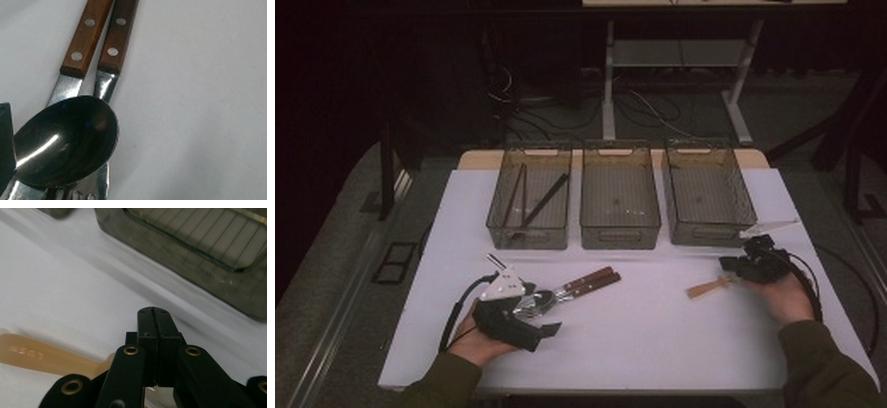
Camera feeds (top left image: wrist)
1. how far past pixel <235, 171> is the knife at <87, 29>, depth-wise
about 24 millimeters
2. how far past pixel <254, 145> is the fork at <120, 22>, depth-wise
about 23 millimeters
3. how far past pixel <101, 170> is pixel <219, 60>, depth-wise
about 57 millimeters
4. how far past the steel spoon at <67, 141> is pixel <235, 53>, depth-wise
about 72 millimeters
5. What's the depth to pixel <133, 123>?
about 146 millimeters
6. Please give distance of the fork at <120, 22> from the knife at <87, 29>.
about 22 millimeters
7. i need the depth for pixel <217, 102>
about 163 millimeters
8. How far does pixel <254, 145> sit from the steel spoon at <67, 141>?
about 95 millimeters
